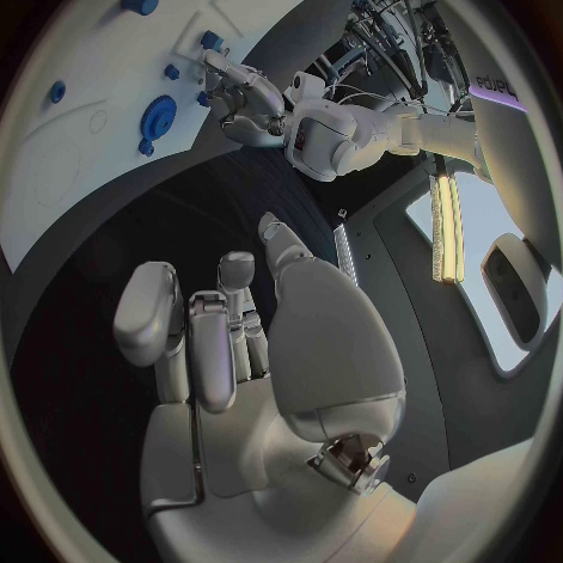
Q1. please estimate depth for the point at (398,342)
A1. 1.299 meters

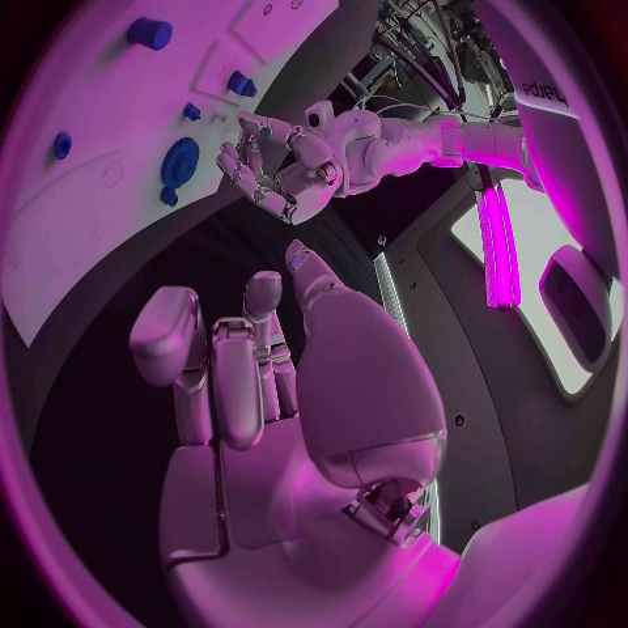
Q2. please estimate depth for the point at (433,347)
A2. 1.479 meters

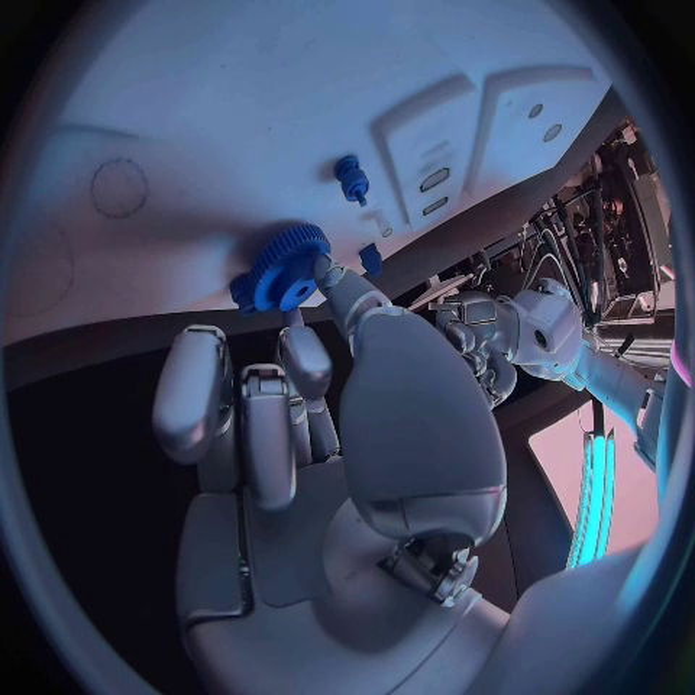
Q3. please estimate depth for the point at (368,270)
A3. 0.180 meters

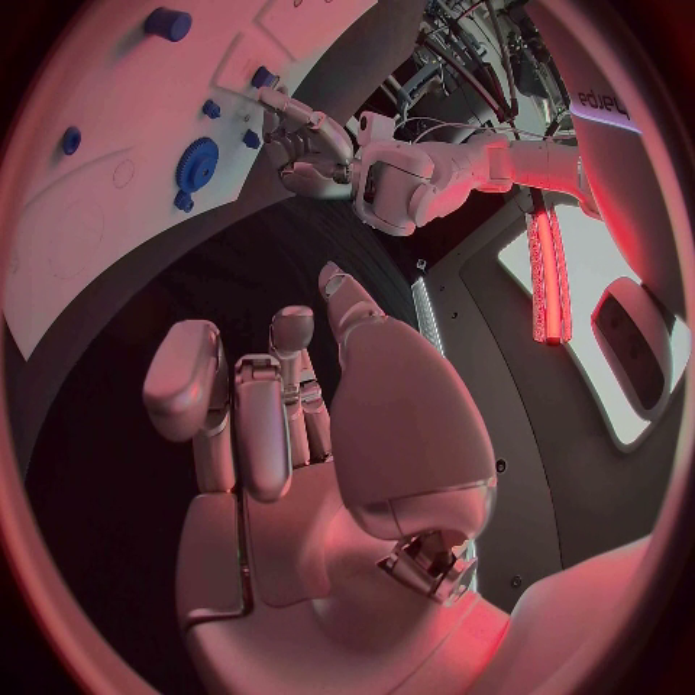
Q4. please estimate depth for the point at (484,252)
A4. 2.036 meters

